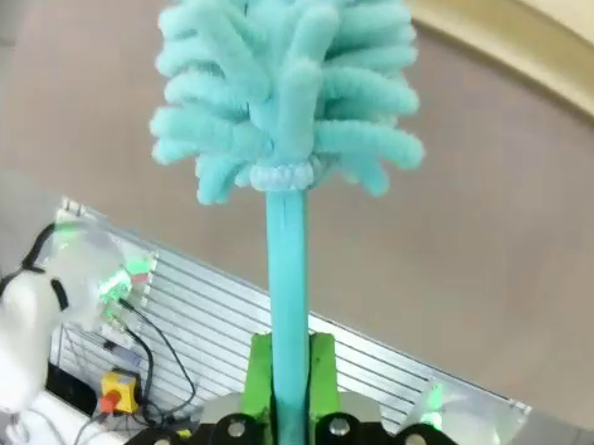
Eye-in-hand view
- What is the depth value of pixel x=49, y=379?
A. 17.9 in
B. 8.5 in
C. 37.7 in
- C
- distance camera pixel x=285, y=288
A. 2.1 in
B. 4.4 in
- B
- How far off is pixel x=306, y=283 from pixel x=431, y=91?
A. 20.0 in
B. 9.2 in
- A
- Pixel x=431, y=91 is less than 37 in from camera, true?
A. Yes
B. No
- A
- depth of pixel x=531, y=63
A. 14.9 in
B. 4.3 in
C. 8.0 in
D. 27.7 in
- A
